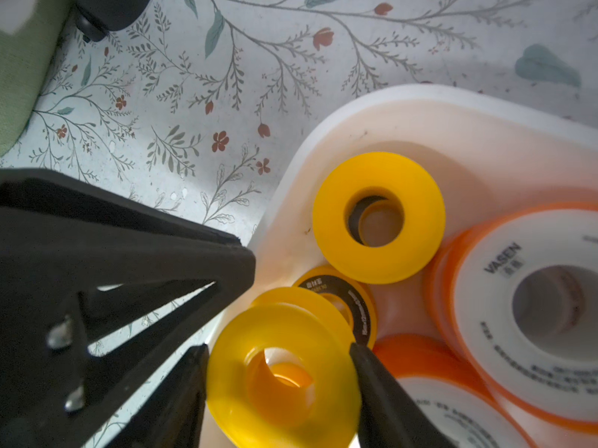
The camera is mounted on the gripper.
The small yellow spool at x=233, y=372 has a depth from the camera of 8.8 cm.
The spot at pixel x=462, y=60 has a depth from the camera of 16.0 cm.
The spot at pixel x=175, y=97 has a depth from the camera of 21.9 cm.
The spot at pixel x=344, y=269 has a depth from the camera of 12.3 cm.
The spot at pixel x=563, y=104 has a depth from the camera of 14.6 cm.
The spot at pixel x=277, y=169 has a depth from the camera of 18.9 cm.
